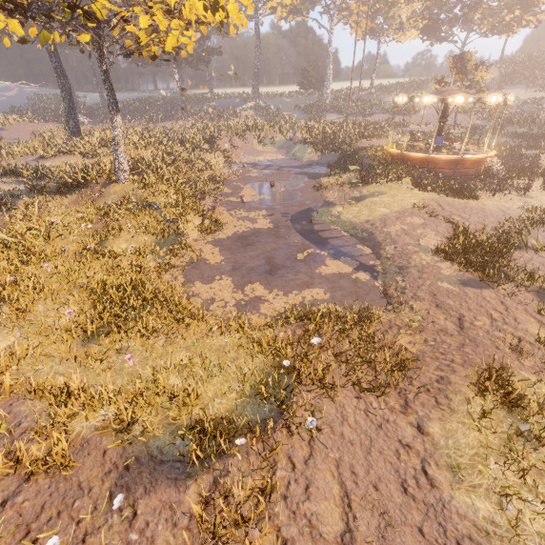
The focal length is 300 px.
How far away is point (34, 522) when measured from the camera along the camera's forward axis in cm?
437

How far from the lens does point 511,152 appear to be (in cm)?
2681

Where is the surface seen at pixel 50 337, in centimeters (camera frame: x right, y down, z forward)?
(-555, 161, 762)

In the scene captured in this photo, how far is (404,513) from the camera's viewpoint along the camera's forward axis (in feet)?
15.3

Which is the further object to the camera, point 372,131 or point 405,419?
point 372,131

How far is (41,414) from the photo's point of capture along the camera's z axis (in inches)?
241

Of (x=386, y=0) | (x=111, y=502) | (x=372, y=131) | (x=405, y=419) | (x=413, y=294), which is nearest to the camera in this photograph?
(x=111, y=502)

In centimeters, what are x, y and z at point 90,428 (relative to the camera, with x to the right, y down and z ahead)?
(-332, 284, 566)

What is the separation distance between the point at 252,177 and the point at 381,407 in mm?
20466

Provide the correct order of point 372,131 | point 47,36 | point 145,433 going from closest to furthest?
point 145,433, point 47,36, point 372,131

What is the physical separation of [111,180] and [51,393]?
14721 millimetres

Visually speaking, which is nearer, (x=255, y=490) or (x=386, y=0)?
(x=255, y=490)

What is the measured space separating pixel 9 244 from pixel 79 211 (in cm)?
349

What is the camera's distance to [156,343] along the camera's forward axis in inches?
308

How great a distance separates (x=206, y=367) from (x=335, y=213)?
1104 cm

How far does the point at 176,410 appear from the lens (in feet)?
18.3

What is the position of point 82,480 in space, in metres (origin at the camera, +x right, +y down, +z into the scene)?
(-2.98, 3.25, 4.88)

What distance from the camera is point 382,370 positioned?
674cm

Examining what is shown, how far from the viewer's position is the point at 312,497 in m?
4.71

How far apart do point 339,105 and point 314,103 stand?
4.74 meters

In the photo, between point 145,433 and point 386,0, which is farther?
point 386,0

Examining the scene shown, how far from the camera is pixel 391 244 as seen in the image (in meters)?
12.3

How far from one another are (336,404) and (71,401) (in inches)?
211
